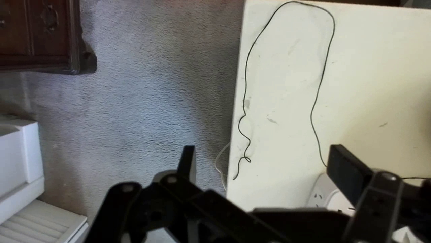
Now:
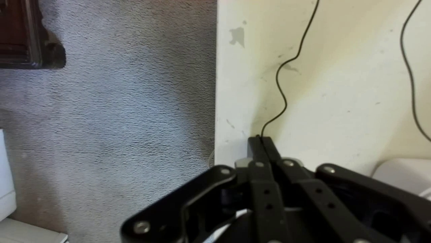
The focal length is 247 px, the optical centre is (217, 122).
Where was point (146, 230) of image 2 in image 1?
on the gripper
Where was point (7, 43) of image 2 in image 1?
[54, 54]
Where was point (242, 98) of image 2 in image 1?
[245, 134]
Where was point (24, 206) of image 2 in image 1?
[51, 189]
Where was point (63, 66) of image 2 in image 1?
[94, 71]
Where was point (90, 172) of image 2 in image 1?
[111, 164]
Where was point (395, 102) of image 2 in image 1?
[328, 141]
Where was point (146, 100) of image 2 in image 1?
[163, 105]
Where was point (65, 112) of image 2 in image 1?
[93, 111]
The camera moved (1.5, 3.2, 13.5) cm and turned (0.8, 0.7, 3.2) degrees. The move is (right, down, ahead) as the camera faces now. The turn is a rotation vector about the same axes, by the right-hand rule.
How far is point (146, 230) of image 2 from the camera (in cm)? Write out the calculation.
In image 1: it moves with the camera, so can't triangulate
Estimated depth ~ 8.4 cm
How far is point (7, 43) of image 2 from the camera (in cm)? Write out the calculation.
In image 1: (54, 54)
Lens distortion: small
Without the rotation = (54, 54) rotated by (-0.8, -0.7, -3.2) degrees = (47, 66)
Shift in x = 47 - 7 = 40 px
Pixels from centre = 47 - 217 = -170 px
Depth = (focal length * move right - pixels from centre * move ahead) / shift = (247 * 1.5 - (-170) * 13.5) / 40 = (370.5 - (-2295)) / 40 = 2665.5 / 40 = 66.6 cm
